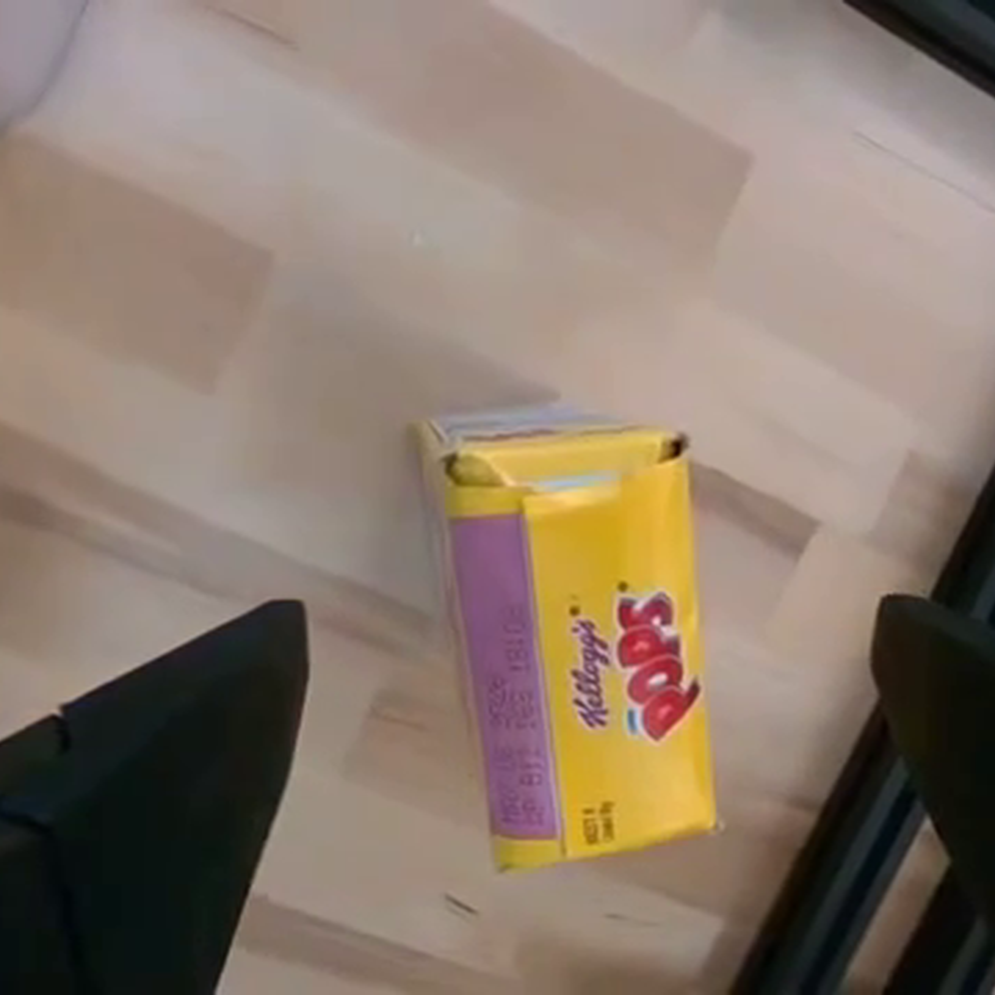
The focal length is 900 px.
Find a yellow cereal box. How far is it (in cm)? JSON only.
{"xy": [554, 482], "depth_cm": 13.8}
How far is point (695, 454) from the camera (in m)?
0.273
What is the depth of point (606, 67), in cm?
25.4
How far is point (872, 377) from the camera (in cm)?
27.8
